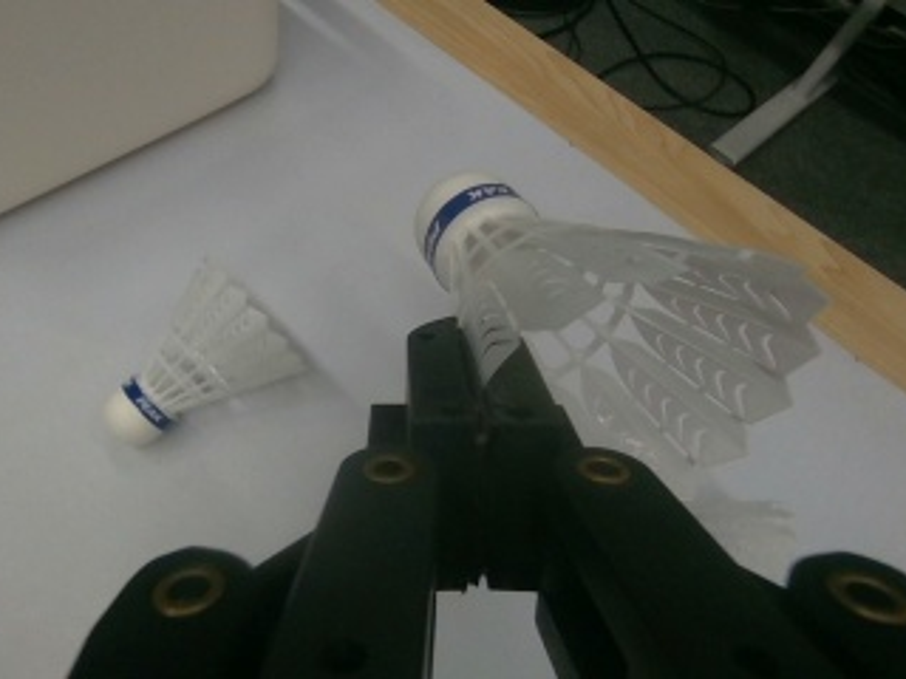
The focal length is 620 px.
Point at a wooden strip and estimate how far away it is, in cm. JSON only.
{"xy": [901, 338], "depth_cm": 36.9}
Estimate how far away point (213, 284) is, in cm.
24.3
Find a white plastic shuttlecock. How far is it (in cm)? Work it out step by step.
Location: (225, 355)
Opposite edges: (116, 434), (260, 311)
Apparent span = √((260 − 116)² + (434 − 311)²) = 189 px
True span ≈ 7.8 cm
Distance from the camera = focal length × true span / apparent span = 620 × 7.8 / 189 = 25.6 cm
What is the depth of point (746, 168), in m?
1.361
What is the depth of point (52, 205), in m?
0.318
